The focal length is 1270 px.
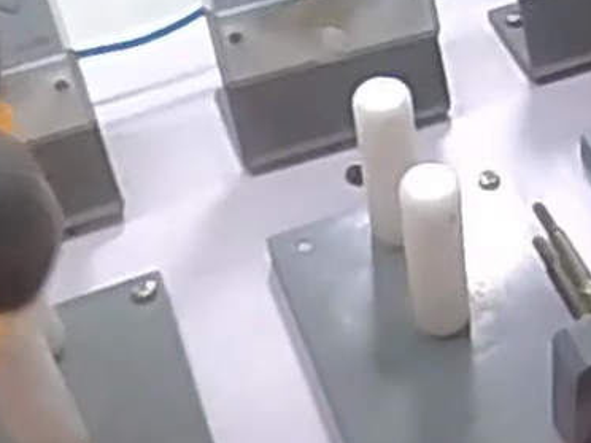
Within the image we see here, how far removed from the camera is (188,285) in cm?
35.4

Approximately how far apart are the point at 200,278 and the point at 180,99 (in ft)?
0.248

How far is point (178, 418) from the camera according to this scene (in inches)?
12.90

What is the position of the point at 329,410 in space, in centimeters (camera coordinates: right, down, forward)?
(0.9, 4.7, 31.7)

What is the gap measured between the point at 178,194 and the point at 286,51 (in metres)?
0.055

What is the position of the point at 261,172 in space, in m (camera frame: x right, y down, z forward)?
(-0.010, -0.015, 0.380)

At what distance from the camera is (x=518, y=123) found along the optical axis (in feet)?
1.251

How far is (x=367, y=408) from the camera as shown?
31.2cm

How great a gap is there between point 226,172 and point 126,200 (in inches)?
1.19

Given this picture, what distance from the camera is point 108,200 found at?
0.373m

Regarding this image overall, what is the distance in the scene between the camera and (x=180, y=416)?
12.91 inches

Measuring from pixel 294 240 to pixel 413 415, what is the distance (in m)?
0.065

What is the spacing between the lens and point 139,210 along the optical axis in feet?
1.231

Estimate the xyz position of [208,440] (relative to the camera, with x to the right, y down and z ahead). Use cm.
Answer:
(-2.1, 5.5, 32.3)

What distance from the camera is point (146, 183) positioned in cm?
38.2

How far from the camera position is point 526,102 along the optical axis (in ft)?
1.271

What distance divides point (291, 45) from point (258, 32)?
10 millimetres

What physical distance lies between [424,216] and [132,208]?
0.116 m
